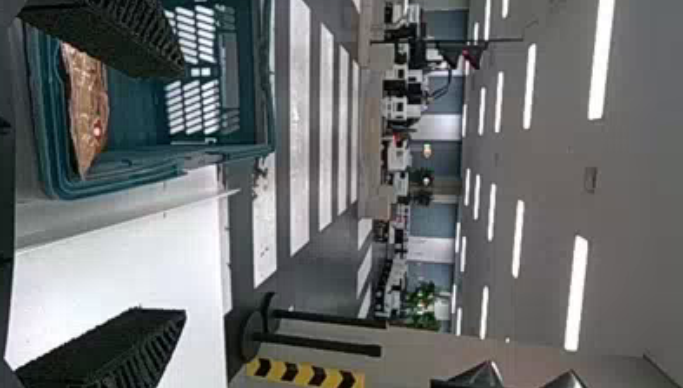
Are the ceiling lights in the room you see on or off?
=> They are on
Please tell me the depth of the crate @ (157, 164) as seen from the camera. Report lengths in cm.
=> 27 centimetres
With the bag @ (89, 108) as zero, what's the depth of the spot at pixel (390, 155) (cm)?
=> 910 centimetres
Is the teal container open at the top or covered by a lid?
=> Open, no lid
what depth is the spot at pixel (437, 26) at
Report lengths in cm.
=> 1214 centimetres
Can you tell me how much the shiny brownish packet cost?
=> No, I can't tell its price from what I see.
